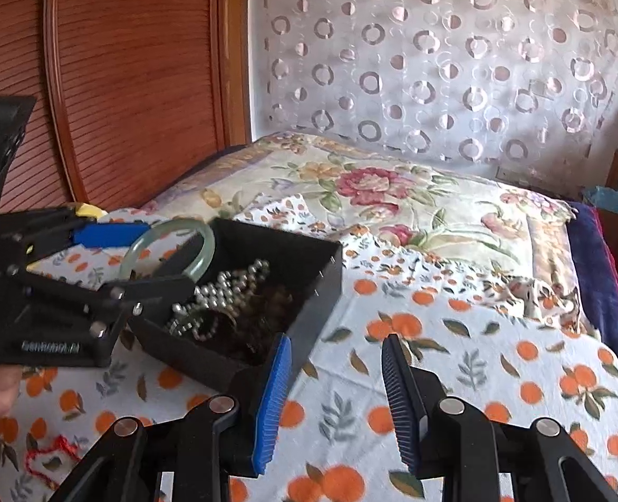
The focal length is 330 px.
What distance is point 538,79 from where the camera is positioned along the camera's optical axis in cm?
129.7

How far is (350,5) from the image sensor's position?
1552 mm

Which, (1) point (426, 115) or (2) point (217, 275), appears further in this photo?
(1) point (426, 115)

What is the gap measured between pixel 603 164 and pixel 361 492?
7.167 feet

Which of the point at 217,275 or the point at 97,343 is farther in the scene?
the point at 217,275

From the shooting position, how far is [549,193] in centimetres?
155.7

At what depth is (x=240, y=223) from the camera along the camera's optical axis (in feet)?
0.927

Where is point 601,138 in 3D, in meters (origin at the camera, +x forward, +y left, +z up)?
(1.232, -1.690, 0.698)

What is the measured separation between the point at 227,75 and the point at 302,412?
1376 millimetres

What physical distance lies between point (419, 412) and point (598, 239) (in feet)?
3.891

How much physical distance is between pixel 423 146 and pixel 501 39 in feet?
2.845

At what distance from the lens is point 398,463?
0.530 ft

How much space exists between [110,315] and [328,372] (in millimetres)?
155

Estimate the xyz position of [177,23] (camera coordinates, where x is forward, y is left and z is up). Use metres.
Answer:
(0.890, 0.492, 0.820)

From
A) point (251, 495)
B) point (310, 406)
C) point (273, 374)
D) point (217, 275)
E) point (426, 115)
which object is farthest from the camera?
point (426, 115)

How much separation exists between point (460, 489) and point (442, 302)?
240 mm

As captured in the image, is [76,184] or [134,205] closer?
[76,184]

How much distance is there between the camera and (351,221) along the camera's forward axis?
91.7cm

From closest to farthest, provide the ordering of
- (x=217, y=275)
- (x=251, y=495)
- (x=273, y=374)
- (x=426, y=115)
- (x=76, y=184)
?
(x=273, y=374) → (x=251, y=495) → (x=217, y=275) → (x=76, y=184) → (x=426, y=115)

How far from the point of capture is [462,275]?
2.288 ft

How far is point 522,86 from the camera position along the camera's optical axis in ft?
4.514

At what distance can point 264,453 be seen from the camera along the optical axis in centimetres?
6.7

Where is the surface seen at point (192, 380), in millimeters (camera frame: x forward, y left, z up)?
(218, 88, -95)
